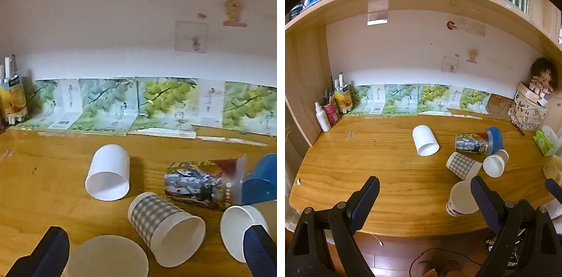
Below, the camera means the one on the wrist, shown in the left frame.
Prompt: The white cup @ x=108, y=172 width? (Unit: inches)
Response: 2.5

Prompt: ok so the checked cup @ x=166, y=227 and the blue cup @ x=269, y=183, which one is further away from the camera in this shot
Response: blue cup

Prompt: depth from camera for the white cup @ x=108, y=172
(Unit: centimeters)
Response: 39.0

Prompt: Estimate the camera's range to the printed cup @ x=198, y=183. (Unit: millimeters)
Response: 357

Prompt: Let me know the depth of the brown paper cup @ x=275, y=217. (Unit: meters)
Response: 0.295

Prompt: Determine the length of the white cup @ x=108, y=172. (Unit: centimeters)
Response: 9.5

